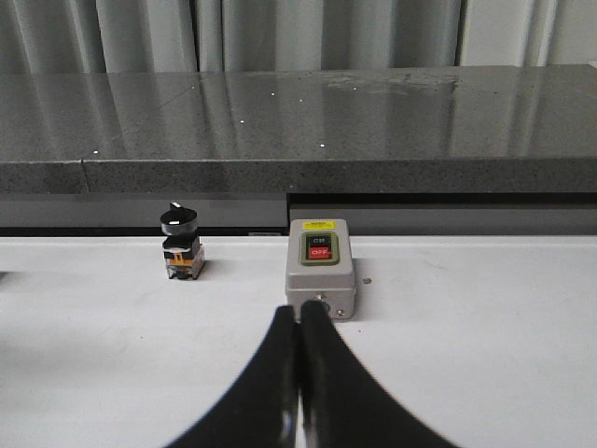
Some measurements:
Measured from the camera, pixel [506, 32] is 101.9 cm away.
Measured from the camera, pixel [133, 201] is 53.7 cm away.
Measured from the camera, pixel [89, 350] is 37.8 cm away.
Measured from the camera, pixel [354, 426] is 6.4 cm away.
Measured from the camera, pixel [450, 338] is 37.8 cm away.
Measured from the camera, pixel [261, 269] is 48.0 cm away.
